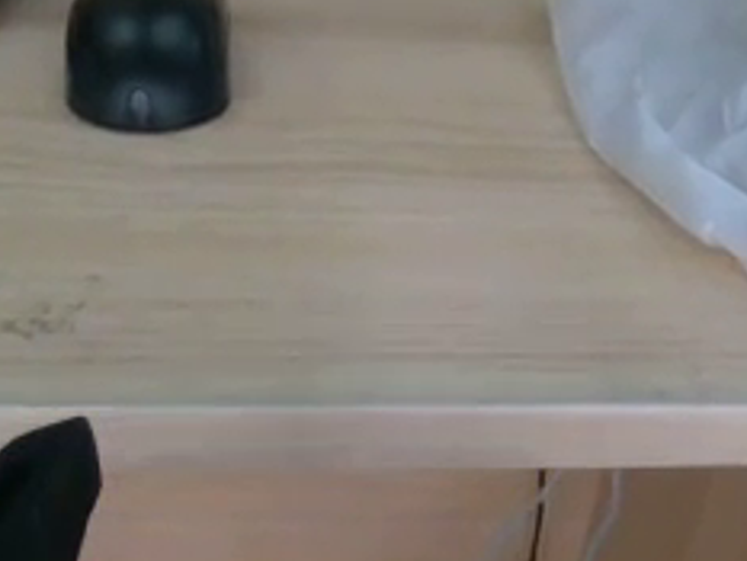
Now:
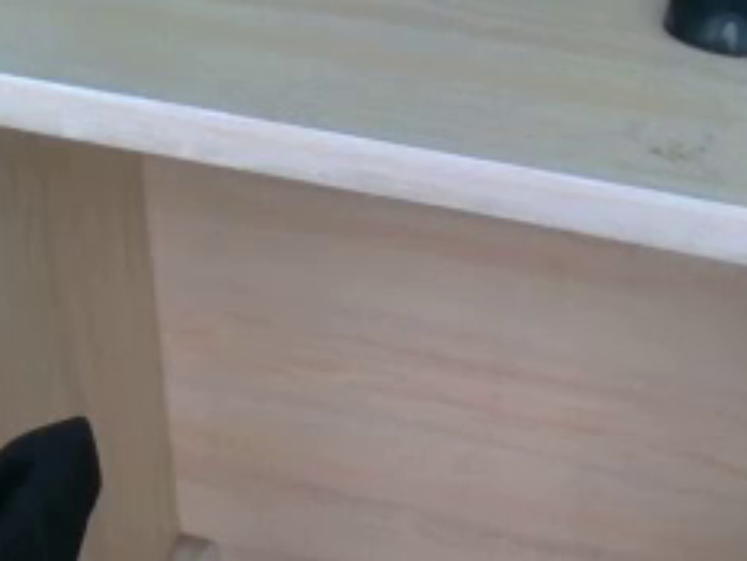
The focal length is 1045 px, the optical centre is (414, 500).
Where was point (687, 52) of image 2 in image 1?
[94, 137]
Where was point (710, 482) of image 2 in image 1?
[376, 506]
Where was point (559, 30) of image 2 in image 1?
out of view
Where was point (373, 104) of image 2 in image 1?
out of view
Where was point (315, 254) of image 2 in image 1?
out of view
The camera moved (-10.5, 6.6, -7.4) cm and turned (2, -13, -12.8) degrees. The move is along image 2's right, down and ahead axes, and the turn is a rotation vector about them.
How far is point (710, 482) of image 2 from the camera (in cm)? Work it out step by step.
Match in image 1: (376, 506)
Lens distortion: small
Corrected for the turn = (376, 506) rotated by (-2, 13, 12.8) degrees = (609, 561)
Shift in x = 609 − 710 = -101 px
Pixels from centre = 609 − 414 = 195 px
Depth = (focal length × move right − pixels from centre × move ahead) / shift = (1045 × (-10.5) − 195 × (-7.4)) / (-101) = (-10972.5 − (-1443)) / (-101) = -9529.5 / (-101) = 94.4 cm
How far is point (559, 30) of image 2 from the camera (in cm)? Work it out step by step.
Match in image 1: out of view, so can't triangulate
Depth ≈ 40.8 cm
